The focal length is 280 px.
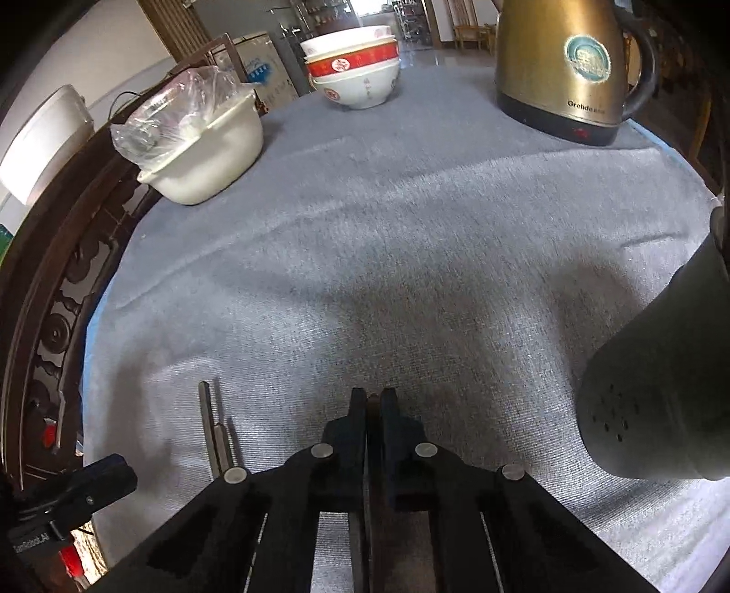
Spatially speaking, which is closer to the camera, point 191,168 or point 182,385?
point 182,385

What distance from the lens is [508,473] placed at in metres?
0.065

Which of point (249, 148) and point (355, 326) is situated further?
point (249, 148)

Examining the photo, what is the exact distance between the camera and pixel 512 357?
0.122 meters

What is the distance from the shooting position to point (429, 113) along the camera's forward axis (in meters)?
0.243

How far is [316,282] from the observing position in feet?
0.559

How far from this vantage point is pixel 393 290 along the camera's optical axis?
6.06 inches

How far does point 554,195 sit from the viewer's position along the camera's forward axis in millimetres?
157

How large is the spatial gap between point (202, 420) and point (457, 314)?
0.535 ft

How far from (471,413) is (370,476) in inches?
2.09

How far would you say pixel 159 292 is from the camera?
223 mm

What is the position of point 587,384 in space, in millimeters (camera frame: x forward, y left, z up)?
(98, -101, -29)

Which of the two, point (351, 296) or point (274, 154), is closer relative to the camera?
point (351, 296)

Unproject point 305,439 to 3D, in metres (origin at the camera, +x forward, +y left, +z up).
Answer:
(0.130, 0.032, -0.059)

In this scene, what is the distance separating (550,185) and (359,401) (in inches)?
7.96

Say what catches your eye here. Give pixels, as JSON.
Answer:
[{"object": "gold kettle", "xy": [566, 69]}]

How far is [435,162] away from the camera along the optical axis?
7.76 inches

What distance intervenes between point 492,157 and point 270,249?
0.194 meters
